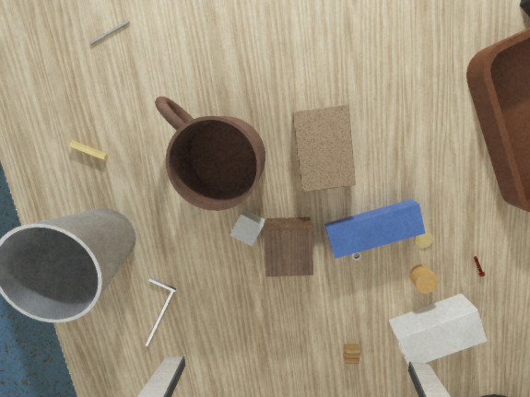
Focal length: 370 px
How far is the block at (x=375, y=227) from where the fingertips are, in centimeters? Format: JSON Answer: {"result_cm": 27.3}
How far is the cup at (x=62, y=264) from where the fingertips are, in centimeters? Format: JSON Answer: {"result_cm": 34.1}
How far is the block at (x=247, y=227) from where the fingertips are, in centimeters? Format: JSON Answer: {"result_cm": 26.0}
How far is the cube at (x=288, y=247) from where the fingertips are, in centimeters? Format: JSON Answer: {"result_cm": 23.6}
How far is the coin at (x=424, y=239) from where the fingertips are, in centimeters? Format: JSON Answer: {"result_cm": 32.2}
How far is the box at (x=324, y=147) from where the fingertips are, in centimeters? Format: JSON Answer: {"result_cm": 25.9}
